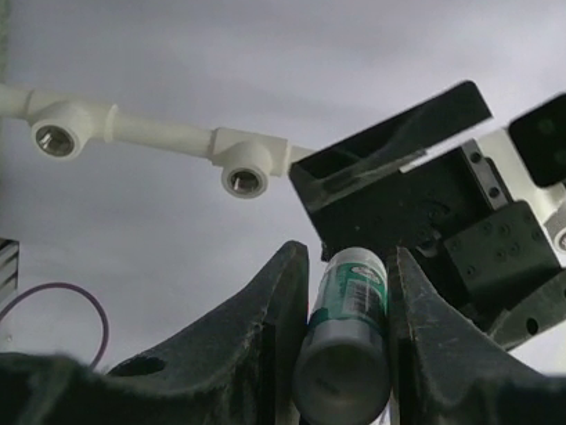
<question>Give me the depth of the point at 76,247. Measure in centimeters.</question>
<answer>87.7 cm</answer>
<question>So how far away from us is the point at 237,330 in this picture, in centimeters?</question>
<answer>9.3 cm</answer>
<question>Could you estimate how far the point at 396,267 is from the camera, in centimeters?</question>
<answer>12.5 cm</answer>
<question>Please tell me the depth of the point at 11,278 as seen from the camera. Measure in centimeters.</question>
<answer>87.7 cm</answer>
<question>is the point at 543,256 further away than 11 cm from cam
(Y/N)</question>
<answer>Y</answer>
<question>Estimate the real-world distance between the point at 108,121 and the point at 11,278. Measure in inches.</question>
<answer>18.1 in</answer>
